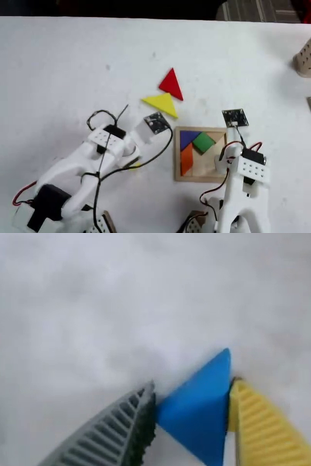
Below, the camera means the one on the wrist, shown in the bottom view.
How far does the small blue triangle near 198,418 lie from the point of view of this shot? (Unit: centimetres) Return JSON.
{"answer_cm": 12.2}

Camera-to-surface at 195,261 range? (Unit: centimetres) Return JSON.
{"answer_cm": 10.6}

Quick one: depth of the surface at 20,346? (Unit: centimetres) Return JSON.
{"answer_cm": 12.5}

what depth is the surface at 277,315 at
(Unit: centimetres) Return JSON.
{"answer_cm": 11.3}

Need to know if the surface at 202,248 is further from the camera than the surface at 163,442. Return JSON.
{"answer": false}

